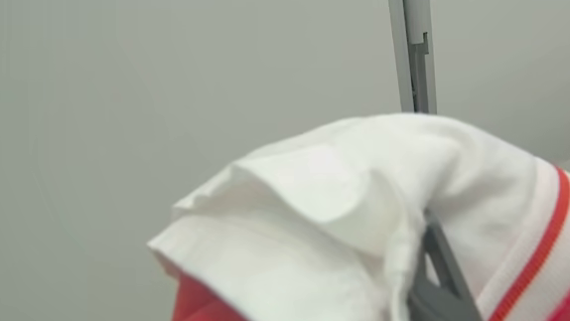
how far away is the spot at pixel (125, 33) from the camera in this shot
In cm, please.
57.9 cm.

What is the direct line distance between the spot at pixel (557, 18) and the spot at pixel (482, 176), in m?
0.940 m.

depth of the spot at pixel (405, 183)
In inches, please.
3.5 in.

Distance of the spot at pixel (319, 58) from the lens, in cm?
68.0 cm.

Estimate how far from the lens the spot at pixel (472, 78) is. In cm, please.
80.4 cm.

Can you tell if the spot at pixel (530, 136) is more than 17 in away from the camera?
Yes.

